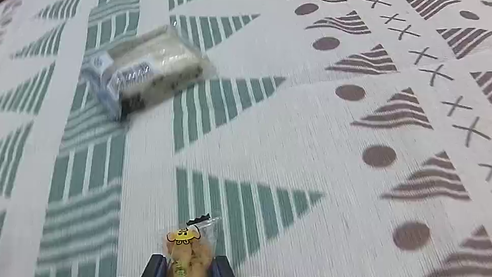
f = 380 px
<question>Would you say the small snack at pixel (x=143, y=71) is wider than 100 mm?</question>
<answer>nope</answer>
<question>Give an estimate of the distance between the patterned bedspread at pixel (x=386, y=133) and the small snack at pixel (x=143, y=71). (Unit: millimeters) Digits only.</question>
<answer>147</answer>
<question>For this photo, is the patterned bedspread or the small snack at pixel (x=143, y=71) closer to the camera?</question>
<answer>patterned bedspread</answer>
